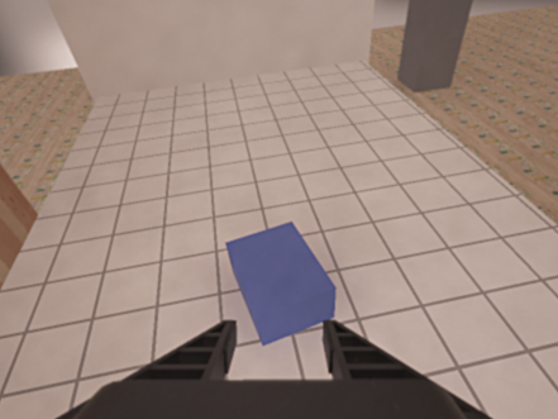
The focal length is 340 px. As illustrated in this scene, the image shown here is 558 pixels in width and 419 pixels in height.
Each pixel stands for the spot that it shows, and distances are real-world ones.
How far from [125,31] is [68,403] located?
2.029ft

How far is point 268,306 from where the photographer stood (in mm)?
235

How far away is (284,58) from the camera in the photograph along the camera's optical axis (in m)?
0.719

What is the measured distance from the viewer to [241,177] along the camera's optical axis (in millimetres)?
439

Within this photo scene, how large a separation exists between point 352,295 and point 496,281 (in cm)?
12.4

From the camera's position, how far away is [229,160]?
0.475 m

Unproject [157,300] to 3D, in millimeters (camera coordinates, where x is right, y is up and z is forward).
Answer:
(-107, -81, 296)

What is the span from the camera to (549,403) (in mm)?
204

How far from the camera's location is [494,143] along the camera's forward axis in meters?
2.221

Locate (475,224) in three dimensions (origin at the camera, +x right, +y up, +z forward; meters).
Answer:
(0.196, -0.017, 0.339)

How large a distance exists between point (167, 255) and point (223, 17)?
0.501 m

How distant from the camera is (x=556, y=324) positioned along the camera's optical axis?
0.246m

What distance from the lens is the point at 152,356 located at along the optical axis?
0.254 meters

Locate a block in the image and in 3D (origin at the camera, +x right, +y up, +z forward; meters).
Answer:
[281, 282], at (0.002, -0.056, 0.251)
